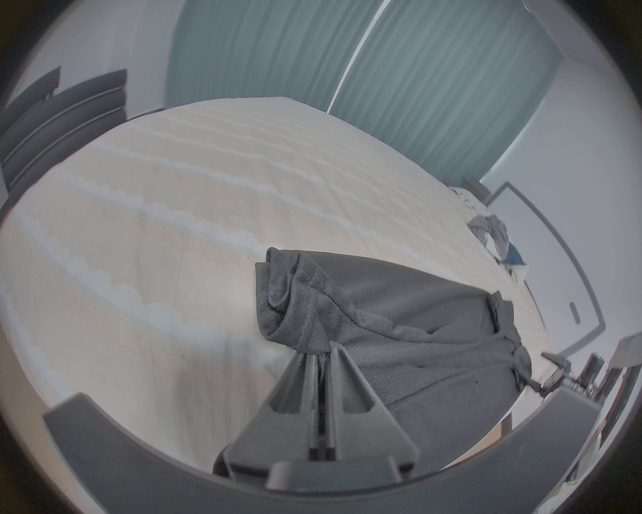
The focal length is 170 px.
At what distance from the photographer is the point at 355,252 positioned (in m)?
0.182

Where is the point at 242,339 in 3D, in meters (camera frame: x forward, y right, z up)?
(0.091, -0.046, -0.048)

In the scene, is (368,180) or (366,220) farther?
(368,180)

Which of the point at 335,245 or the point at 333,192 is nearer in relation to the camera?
the point at 335,245

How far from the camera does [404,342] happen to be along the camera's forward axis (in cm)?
12.9

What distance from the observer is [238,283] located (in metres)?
0.111

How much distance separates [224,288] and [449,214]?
2.365 feet

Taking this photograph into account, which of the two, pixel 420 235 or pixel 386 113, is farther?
pixel 386 113

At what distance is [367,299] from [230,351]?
10.4 cm

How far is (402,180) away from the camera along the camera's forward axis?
0.496 metres

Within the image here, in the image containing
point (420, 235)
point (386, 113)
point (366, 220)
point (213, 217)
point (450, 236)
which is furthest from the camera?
point (386, 113)

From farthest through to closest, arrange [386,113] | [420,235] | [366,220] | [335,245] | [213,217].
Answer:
1. [386,113]
2. [420,235]
3. [366,220]
4. [335,245]
5. [213,217]

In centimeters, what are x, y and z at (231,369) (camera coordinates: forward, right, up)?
(7.8, -4.8, -6.1)

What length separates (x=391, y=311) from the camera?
14.0 centimetres

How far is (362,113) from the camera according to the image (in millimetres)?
1147

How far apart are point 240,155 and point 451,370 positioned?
37.6cm

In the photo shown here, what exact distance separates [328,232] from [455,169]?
2.047 m

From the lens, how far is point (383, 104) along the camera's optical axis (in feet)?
3.494

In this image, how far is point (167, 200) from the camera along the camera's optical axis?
0.123 metres

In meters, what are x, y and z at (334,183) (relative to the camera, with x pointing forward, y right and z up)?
(0.263, 0.023, 0.117)

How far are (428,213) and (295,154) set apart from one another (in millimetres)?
354

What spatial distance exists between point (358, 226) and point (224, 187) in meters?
0.162

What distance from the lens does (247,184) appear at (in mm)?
179
